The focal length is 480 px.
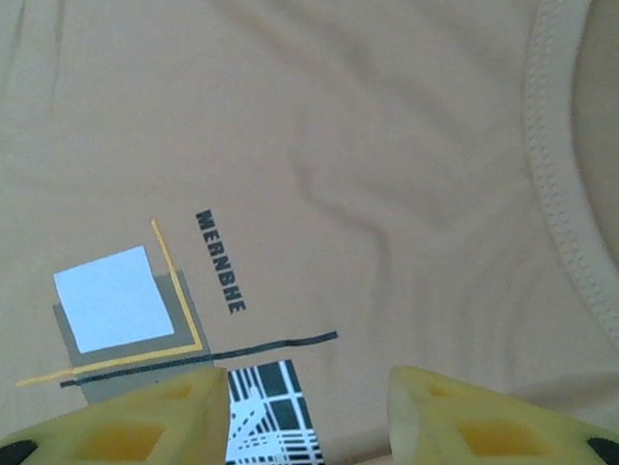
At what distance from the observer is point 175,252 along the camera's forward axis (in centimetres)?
20.9

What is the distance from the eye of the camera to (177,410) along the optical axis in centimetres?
7.4

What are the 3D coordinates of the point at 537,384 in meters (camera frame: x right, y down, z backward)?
(0.078, 0.052, -0.167)

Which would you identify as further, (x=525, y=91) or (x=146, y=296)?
(x=146, y=296)

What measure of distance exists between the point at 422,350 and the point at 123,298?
138 millimetres

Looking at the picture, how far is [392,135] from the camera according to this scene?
0.164 m

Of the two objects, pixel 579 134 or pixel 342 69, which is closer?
pixel 579 134

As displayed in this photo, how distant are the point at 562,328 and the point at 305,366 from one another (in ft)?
0.315

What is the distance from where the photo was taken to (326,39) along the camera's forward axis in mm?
164

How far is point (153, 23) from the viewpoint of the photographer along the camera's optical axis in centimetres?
18.7

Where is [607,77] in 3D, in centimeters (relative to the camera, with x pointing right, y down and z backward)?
(8.8, -4.5, -13.8)

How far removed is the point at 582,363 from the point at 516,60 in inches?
3.97

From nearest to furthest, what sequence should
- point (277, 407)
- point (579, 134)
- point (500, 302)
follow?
point (579, 134) < point (500, 302) < point (277, 407)

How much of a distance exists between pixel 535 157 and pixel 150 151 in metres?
0.149

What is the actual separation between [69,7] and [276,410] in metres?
0.195

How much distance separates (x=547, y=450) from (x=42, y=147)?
0.235m

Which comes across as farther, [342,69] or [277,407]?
[277,407]

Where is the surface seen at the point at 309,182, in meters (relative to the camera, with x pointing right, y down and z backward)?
(0.000, -0.019, -0.179)

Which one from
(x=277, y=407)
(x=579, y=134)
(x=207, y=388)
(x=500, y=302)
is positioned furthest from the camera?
(x=277, y=407)

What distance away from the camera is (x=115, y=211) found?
216mm

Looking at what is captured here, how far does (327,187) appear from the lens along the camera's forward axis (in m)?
0.177

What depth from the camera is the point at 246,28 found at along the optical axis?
0.569 ft

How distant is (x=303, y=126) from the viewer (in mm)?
175
